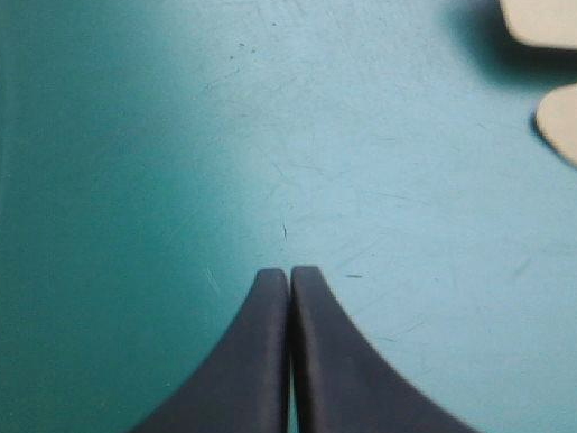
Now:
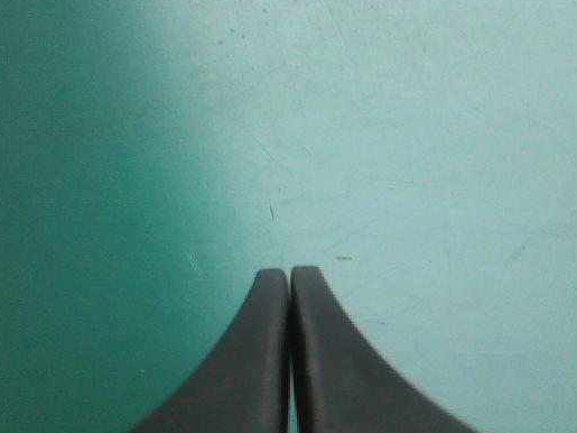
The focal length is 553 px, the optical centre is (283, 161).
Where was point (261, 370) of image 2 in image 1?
on the gripper
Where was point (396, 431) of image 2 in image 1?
on the gripper
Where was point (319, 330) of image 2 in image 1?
on the gripper
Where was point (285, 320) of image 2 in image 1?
on the gripper
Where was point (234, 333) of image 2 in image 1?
on the gripper
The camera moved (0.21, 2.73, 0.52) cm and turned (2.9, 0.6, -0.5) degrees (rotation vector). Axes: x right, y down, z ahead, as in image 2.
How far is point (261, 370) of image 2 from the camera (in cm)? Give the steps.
In image 1: it moves with the camera, so can't triangulate
Estimated depth ≈ 7.8 cm
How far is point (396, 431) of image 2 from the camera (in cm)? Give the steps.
In image 1: it moves with the camera, so can't triangulate
Estimated depth ≈ 6.2 cm
